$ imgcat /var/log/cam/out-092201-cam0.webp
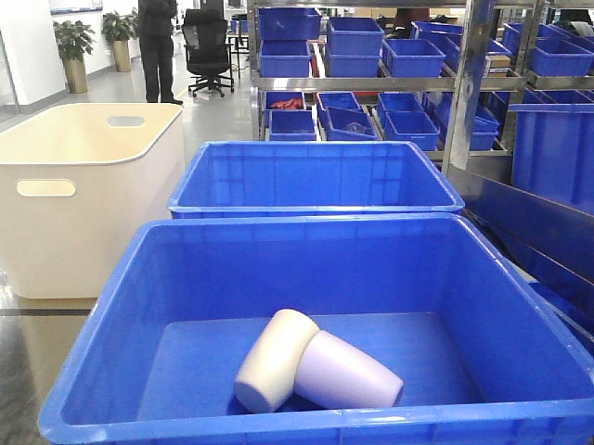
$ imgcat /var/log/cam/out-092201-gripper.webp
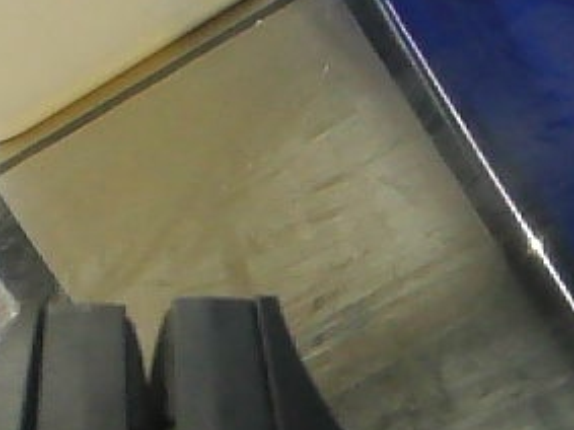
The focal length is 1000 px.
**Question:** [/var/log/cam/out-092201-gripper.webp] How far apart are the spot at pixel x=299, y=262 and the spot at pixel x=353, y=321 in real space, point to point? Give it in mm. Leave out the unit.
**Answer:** 40

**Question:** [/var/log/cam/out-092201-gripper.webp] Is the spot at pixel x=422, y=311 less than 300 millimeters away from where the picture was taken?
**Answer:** yes

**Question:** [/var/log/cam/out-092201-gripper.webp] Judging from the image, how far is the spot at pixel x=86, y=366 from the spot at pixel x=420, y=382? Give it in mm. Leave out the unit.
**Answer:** 143

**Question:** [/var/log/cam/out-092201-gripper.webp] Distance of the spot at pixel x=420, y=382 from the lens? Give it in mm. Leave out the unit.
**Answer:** 230

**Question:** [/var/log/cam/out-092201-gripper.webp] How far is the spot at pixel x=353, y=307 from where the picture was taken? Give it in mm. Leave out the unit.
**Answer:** 264

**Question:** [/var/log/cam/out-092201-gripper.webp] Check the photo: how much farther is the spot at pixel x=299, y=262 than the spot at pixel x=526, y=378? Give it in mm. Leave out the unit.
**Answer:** 79

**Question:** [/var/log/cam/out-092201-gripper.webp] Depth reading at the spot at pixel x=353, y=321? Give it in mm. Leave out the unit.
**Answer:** 259

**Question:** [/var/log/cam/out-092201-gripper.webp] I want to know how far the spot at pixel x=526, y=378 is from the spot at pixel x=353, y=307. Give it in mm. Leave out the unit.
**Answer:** 58

